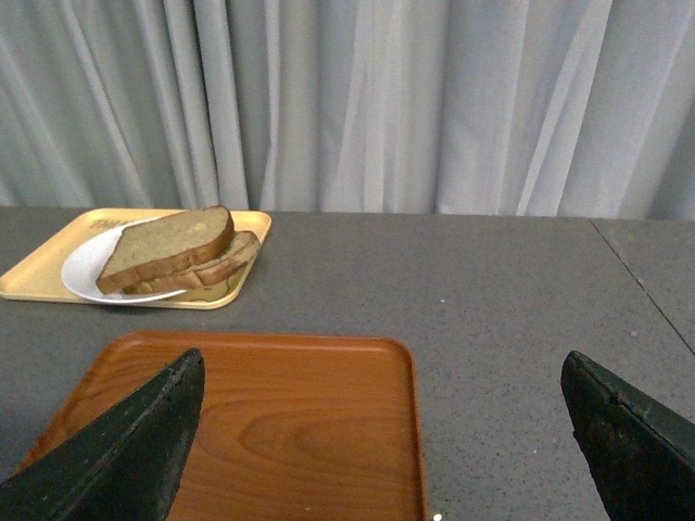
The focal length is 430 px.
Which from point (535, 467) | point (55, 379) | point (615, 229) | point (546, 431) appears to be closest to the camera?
point (535, 467)

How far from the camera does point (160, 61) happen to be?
578 millimetres

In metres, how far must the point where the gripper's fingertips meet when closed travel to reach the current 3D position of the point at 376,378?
0.318

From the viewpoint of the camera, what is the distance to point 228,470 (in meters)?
0.332

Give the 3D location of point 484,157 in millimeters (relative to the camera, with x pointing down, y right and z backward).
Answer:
(-150, 190, -600)

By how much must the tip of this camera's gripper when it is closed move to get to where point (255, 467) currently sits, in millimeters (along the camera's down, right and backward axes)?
(134, -79, -233)

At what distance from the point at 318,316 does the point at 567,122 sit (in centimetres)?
41.0

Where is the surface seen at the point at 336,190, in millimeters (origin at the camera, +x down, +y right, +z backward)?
(-115, -18, -663)

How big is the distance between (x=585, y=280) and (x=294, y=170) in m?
0.433

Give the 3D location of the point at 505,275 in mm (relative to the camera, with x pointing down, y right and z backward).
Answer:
(12, 199, -547)

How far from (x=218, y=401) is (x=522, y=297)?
13.94 inches

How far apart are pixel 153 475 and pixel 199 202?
2.210ft

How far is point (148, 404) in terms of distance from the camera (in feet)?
0.255

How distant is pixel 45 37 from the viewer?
0.600 metres

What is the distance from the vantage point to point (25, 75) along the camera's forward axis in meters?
0.613

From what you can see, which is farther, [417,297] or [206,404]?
[417,297]

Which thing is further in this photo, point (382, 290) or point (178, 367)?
point (382, 290)

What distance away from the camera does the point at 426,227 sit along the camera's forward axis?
654 mm

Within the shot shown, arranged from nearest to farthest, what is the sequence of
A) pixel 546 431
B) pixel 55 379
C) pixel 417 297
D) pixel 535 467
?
pixel 535 467 < pixel 546 431 < pixel 55 379 < pixel 417 297

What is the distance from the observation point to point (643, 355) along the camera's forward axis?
429 millimetres

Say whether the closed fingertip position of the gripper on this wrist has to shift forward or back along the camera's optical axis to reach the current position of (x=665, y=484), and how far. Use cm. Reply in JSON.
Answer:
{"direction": "back", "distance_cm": 3.0}

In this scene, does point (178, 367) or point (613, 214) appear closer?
point (178, 367)

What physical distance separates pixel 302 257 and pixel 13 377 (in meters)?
0.336

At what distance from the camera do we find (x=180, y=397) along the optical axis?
86 millimetres

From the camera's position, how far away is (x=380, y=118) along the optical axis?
0.595 meters

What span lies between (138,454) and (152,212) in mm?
705

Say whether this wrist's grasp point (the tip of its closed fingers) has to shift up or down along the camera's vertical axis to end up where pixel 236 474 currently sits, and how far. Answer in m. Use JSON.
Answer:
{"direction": "down", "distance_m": 0.138}
